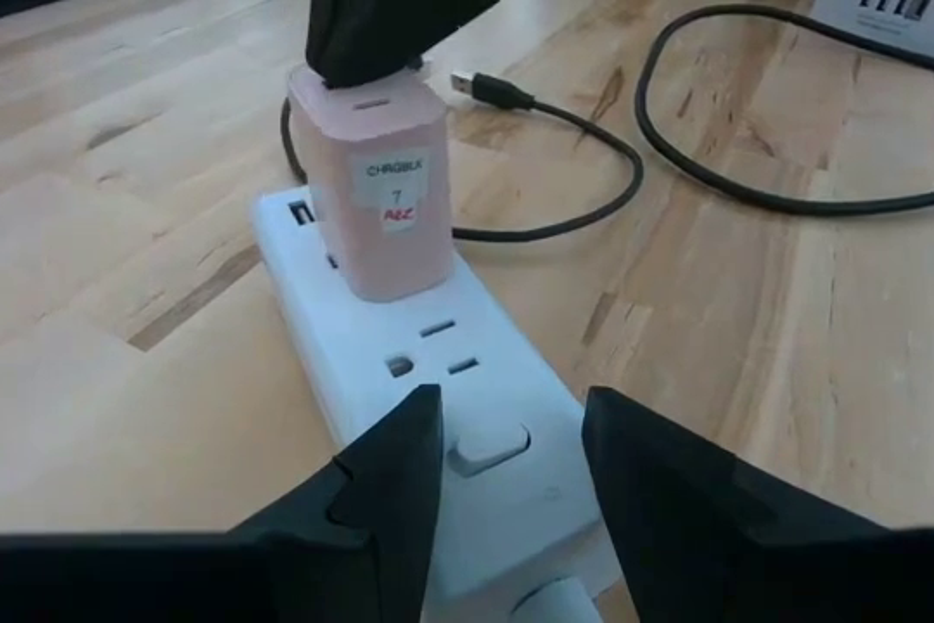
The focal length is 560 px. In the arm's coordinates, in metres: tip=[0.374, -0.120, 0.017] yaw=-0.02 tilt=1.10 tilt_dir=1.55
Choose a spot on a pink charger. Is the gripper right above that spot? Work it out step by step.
Pink charger: pixel (374, 139)
Where the gripper would land: (514, 423)
Error right in the picture: about -0.028 m
Error up in the picture: about 0.040 m
Picture right, in the arm's axes = (cos(yaw), sin(yaw)) = (cos(-0.02), sin(-0.02)) = (1.000, -0.020)
Picture up, in the arm's axes = (-sin(yaw), cos(yaw)) = (0.020, 1.000)
Move = error right * picture right + error up * picture up = -0.028 * (1.000, -0.020) + 0.040 * (0.020, 1.000) = (-0.027, 0.041) m
New position = tip + move = (0.374, -0.120) + (-0.027, 0.041) = (0.347, -0.079) m
Length of the move = sqrt((-0.027)^2 + 0.041^2) = 0.049 m
Lined up (within 0.02 m)? 0.049 >= 0.02, so no
